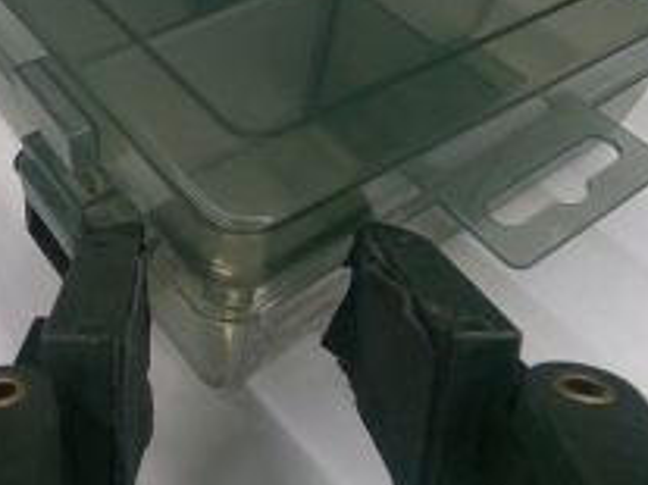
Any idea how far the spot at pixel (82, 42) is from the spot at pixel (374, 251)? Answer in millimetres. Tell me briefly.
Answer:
About 51 mm.
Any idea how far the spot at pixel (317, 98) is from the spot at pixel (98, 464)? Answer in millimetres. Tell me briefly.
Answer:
About 59 mm.
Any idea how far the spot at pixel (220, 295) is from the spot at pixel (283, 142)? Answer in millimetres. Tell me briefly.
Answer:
About 22 mm.
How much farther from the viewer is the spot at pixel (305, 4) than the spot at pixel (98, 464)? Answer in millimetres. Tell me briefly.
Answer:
Looks like 55 mm.
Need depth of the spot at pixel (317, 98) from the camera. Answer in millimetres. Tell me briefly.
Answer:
99 mm, roughly.
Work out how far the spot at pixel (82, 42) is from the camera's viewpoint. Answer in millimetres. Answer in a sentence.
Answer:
It's roughly 94 mm from the lens.
